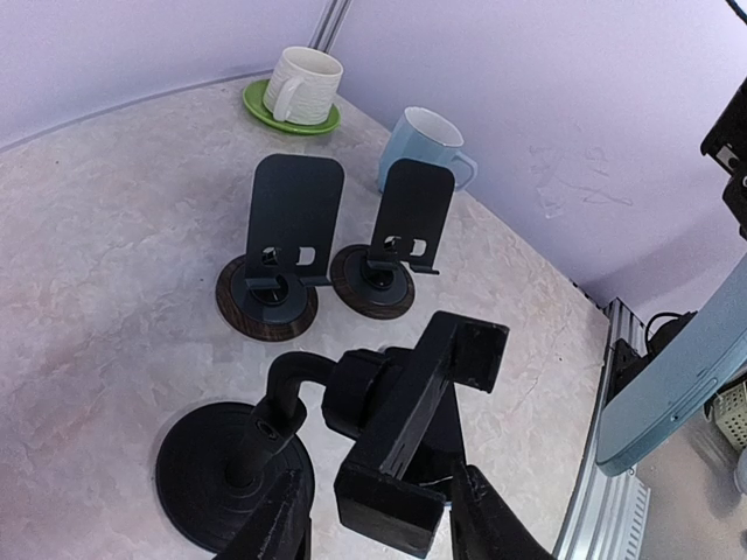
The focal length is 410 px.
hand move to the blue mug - 0.058 metres to the right, then 0.036 metres up, then 0.414 metres forward
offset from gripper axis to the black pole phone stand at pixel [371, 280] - 0.003 metres to the left, then 0.097 metres down
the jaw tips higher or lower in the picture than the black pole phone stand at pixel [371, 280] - lower
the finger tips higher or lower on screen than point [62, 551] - higher
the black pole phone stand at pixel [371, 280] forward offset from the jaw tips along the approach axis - 0.313 metres
